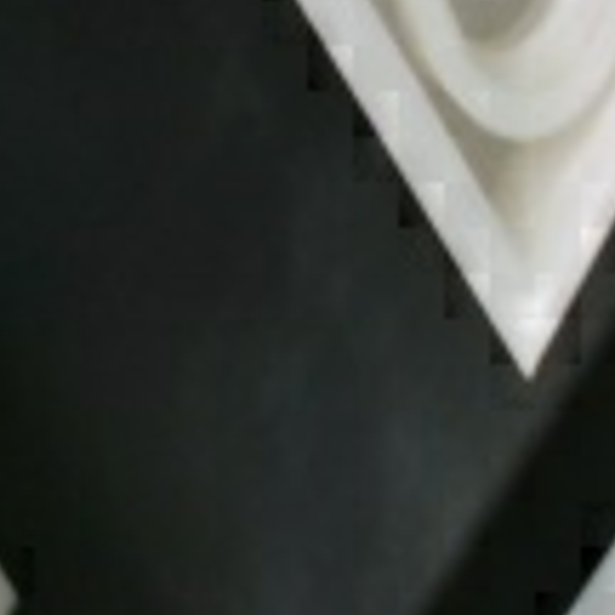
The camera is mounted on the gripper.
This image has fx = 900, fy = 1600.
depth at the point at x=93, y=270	5.8 inches
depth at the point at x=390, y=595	6.3 inches
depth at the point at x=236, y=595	6.2 inches
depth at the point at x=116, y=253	5.8 inches
